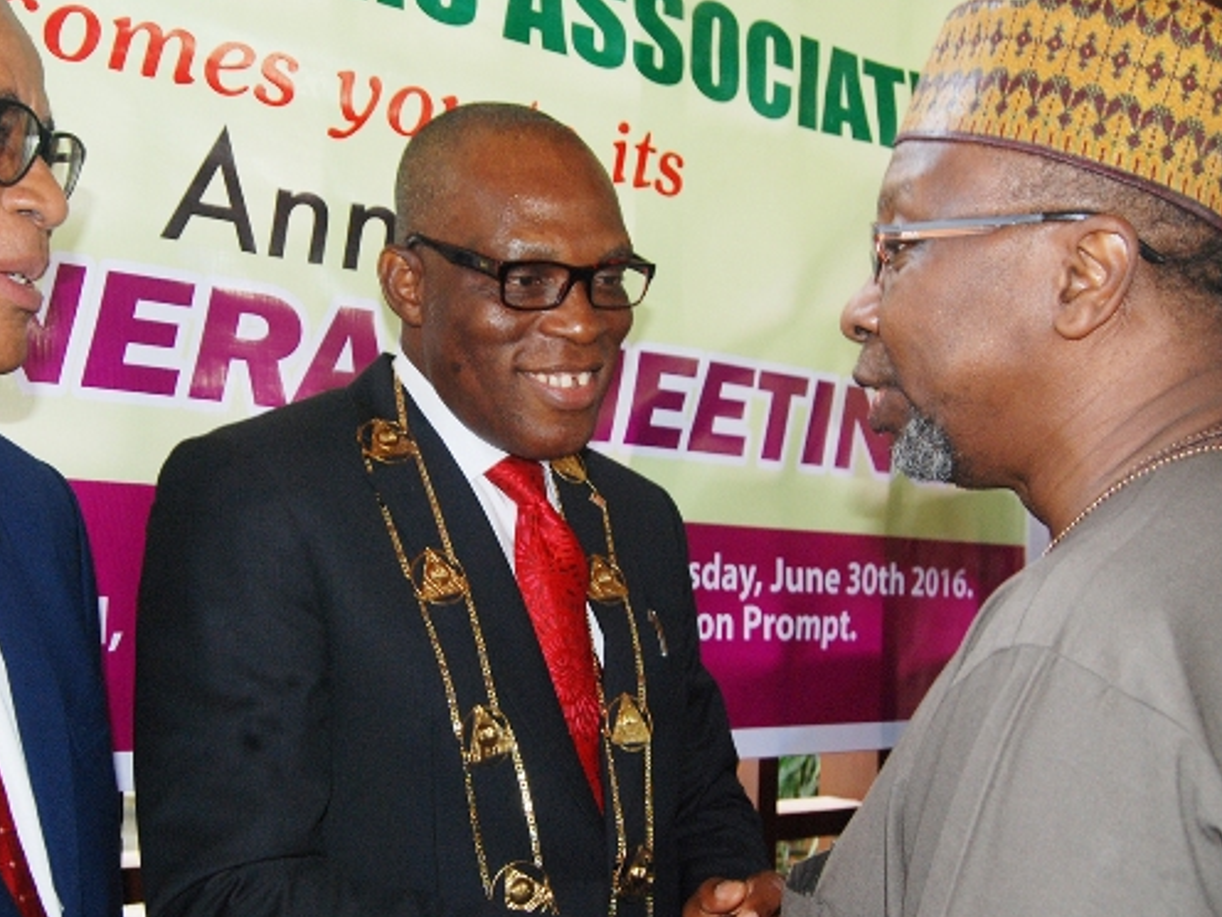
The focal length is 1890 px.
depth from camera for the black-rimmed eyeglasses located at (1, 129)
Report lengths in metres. The black-rimmed eyeglasses located at (1, 129) sits about 1.090 m away.
